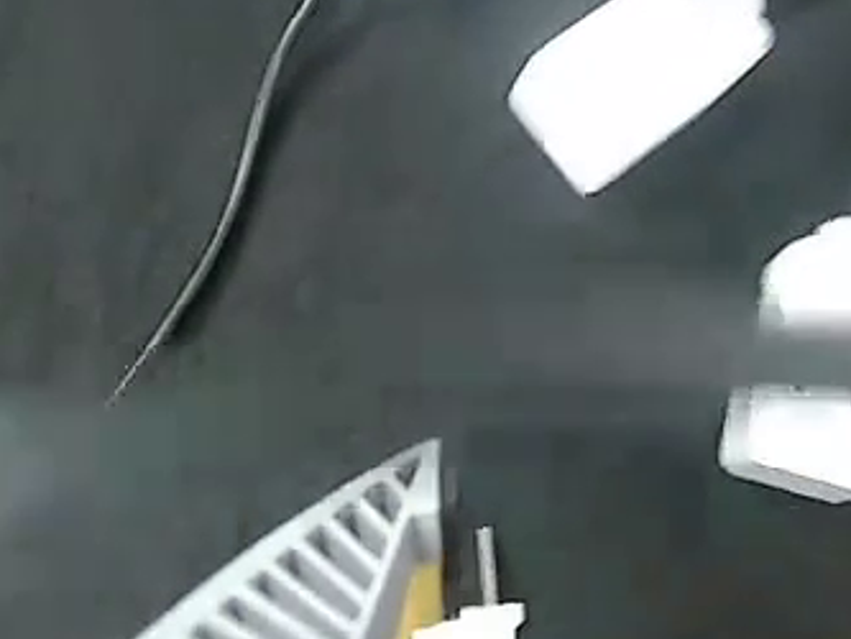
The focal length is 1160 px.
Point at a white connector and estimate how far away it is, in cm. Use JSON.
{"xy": [665, 47], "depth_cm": 23.7}
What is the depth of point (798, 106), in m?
0.27
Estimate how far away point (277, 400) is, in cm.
23.2
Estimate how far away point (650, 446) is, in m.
0.24
